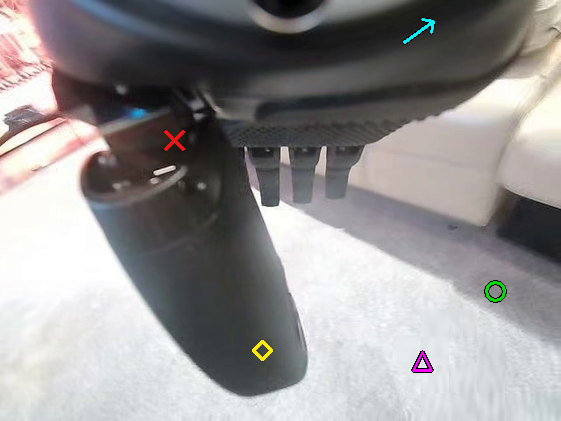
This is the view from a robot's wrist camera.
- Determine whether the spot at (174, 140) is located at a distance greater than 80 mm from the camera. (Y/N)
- N
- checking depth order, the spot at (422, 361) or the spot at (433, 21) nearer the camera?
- The spot at (433, 21).
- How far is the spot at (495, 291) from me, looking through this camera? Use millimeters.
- Estimated at 511 mm.
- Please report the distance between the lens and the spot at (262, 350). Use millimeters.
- 65 mm or so.
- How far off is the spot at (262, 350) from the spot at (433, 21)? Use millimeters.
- That's roughly 74 mm.
